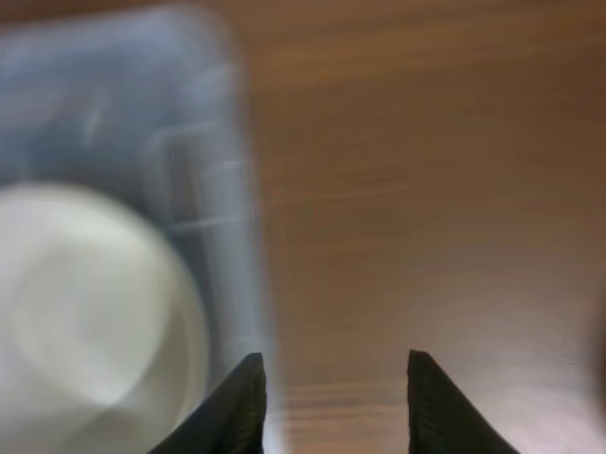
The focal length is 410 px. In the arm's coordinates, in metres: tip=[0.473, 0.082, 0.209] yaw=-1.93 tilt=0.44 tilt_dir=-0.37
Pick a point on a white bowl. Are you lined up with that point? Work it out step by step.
White bowl: pixel (68, 328)
Where the gripper would land: (326, 275)
Offset right in the picture ~ -0.196 m
Offset up in the picture ~ -0.042 m
Picture right, in the arm's axes = (cos(yaw), sin(yaw)) = (cos(-1.93), sin(-1.93)) = (-0.352, -0.936)
Picture up, in the arm's axes = (-sin(yaw), cos(yaw)) = (0.936, -0.352)
Move = offset right * picture right + offset up * picture up = -0.196 * (-0.352, -0.936) + (-0.042) * (0.936, -0.352) = (0.030, 0.198) m
New position = tip + move = (0.473, 0.082) + (0.030, 0.198) = (0.503, 0.280) m
Length of the move = sqrt(0.030**2 + 0.198**2) = 0.200 m
Lined up (within 0.02 m)? 0.200 >= 0.02, so no
